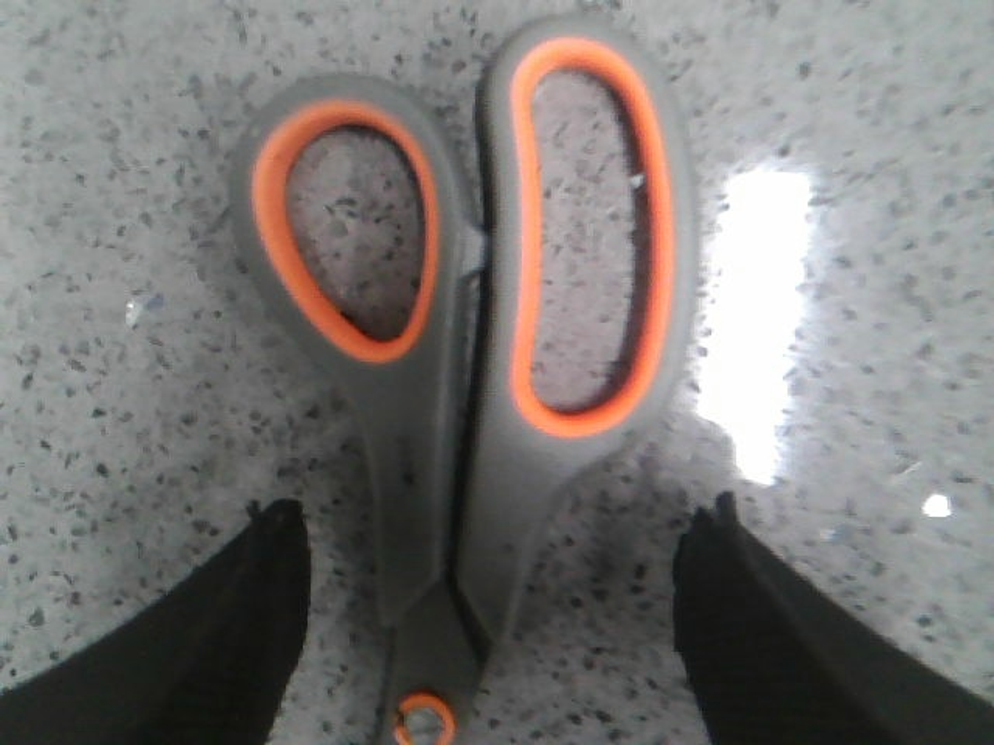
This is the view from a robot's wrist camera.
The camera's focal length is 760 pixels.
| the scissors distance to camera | 12.9 cm |
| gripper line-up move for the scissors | 0.4 cm left and 0.2 cm up |
